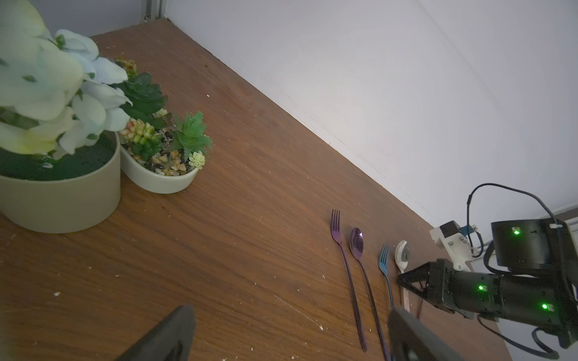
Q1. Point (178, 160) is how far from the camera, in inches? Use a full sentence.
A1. The camera is separated from point (178, 160) by 9.5 inches.

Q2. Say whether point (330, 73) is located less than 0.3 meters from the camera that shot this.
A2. no

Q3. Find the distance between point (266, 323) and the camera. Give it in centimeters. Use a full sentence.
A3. From where the picture was taken, point (266, 323) is about 25.6 centimeters away.

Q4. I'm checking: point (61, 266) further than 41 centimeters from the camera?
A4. no

